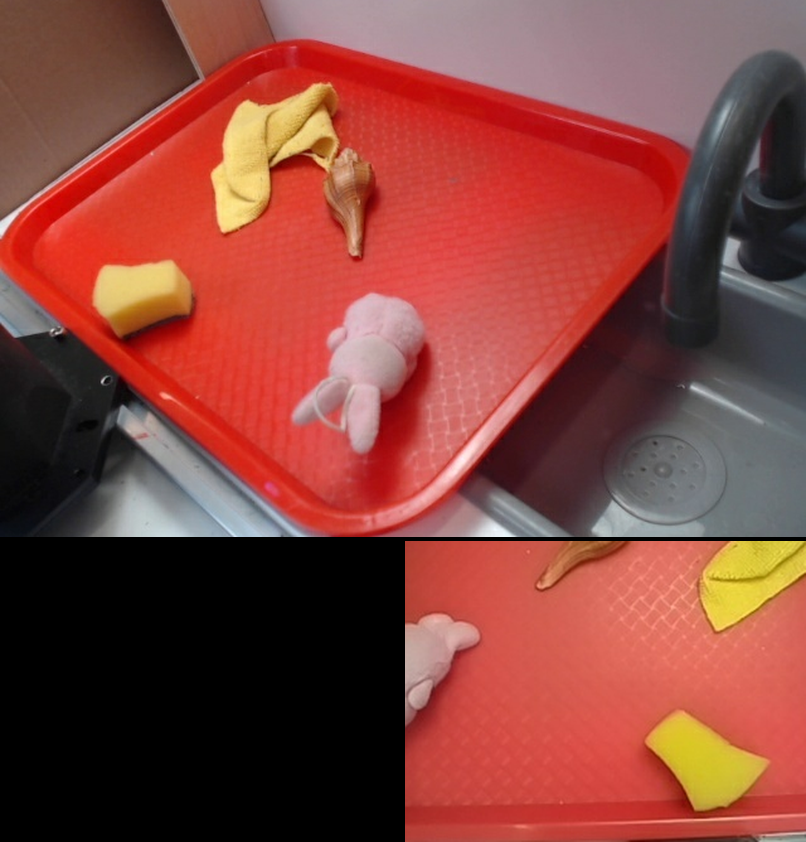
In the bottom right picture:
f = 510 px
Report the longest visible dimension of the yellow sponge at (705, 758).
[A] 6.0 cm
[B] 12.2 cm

A

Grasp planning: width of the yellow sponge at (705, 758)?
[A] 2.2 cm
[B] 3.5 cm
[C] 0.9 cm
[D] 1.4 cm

B

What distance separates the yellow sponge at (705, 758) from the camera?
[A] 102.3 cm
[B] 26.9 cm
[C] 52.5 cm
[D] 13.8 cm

B

